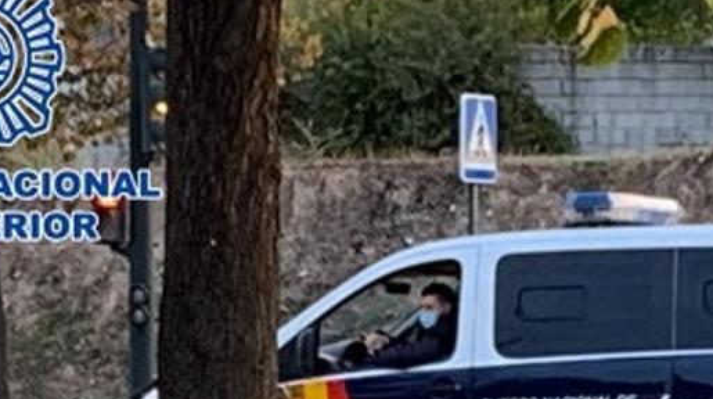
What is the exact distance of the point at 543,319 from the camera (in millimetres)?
13592

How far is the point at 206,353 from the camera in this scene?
4496 mm

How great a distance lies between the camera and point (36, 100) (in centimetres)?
1809

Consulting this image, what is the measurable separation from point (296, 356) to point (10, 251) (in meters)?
12.9

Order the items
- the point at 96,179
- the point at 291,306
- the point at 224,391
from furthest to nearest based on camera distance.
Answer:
1. the point at 291,306
2. the point at 96,179
3. the point at 224,391

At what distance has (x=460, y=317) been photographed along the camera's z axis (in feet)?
45.0

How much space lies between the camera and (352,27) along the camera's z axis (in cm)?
2978

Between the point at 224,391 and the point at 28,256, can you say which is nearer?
the point at 224,391

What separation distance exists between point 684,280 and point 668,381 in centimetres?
68

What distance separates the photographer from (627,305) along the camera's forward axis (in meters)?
13.4

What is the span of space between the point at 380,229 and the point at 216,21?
2118 cm

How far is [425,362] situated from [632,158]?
12.4 meters

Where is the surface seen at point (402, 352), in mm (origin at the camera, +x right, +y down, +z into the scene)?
(294, 988, 13802)

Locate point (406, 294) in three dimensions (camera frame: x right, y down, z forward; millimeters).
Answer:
(334, 637, 14371)

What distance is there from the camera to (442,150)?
28.5 metres

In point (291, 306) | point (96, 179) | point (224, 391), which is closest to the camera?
point (224, 391)

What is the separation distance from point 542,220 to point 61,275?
588cm

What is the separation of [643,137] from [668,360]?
15416 millimetres

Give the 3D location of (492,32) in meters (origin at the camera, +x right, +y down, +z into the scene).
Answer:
(1.82, -2.24, 28.75)

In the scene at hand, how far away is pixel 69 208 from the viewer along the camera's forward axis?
2323cm

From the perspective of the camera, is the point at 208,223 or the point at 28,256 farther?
the point at 28,256

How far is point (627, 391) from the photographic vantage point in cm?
1319

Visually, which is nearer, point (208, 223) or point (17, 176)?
point (208, 223)
